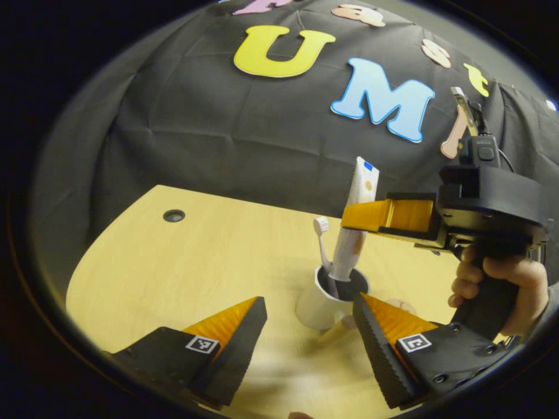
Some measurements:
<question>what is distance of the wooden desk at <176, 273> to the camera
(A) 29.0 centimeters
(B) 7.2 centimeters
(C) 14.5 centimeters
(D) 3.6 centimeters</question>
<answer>A</answer>
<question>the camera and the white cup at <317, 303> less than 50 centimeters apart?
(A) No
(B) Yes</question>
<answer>B</answer>
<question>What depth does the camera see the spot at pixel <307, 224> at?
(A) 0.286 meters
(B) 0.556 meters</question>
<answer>B</answer>
